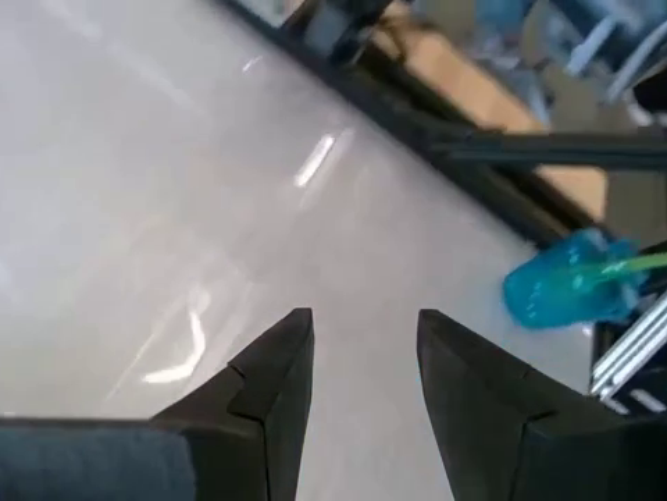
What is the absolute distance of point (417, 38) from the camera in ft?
1.577

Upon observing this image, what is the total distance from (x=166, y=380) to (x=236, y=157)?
15.8 centimetres

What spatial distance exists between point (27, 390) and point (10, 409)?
1.0cm

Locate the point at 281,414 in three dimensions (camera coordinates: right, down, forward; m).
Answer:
(-0.008, 0.024, 0.066)

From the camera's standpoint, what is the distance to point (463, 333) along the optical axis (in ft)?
0.295

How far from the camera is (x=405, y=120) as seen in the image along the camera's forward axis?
0.390m

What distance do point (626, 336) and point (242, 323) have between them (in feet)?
1.116

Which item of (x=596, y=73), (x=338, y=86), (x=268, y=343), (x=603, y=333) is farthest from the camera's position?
(x=596, y=73)

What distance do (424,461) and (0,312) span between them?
0.262 metres

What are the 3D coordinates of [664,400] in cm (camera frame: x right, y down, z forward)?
(37.8, 17.0, 51.0)

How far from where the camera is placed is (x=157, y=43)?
1.073 ft

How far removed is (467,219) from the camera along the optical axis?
0.405 meters

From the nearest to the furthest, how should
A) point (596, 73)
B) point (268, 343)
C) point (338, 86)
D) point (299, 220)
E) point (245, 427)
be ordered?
1. point (245, 427)
2. point (268, 343)
3. point (299, 220)
4. point (338, 86)
5. point (596, 73)

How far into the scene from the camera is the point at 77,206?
258mm

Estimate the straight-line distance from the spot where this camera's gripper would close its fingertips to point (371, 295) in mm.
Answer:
219

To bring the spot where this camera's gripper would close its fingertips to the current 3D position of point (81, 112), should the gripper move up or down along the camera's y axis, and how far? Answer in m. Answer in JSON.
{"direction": "up", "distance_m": 0.107}

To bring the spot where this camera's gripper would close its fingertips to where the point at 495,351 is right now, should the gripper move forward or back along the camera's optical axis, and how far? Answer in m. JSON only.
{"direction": "back", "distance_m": 0.029}

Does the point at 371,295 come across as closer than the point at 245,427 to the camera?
No

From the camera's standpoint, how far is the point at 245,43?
36.5 centimetres

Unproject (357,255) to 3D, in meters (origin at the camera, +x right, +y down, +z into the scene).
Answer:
(0.018, 0.004, 0.336)

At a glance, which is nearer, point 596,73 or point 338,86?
point 338,86

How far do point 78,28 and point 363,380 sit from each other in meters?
0.306

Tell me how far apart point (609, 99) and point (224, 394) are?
1.927 metres

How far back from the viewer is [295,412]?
7.7 centimetres

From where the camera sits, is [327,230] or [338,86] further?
[338,86]

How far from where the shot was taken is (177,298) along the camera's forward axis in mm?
264

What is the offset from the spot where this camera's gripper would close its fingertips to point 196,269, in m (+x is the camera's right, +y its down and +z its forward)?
(-0.093, -0.008, 0.167)
